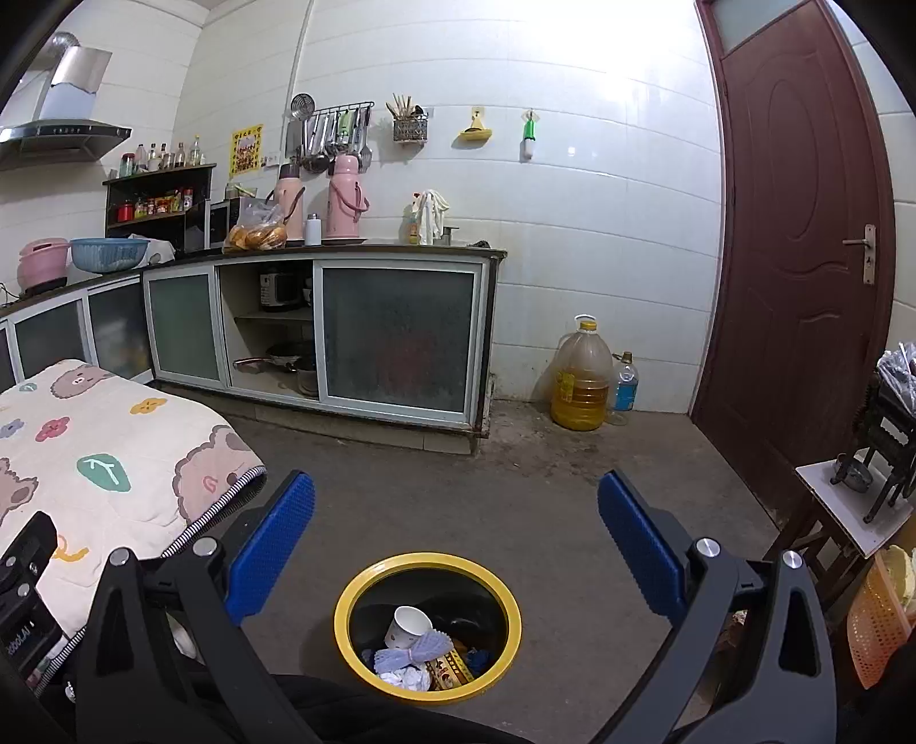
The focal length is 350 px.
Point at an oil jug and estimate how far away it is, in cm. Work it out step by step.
Location: (581, 375)
Edges: (579, 431), (586, 315)
Span in the image = √((586 − 579)² + (431 − 315)²) = 116 px
Actual span ≈ 52.8 cm
Depth = focal length × actual span / span in the image = 350 × 52.8 / 116 = 159.3 cm
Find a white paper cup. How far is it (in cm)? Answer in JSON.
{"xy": [410, 625], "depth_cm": 50.4}
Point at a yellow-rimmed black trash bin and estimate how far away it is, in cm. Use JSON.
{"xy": [344, 607], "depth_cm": 41.9}
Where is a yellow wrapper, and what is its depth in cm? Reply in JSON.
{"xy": [450, 670], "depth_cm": 44.1}
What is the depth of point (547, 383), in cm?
176.7
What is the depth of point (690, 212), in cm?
136.1
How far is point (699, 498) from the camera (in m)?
1.040
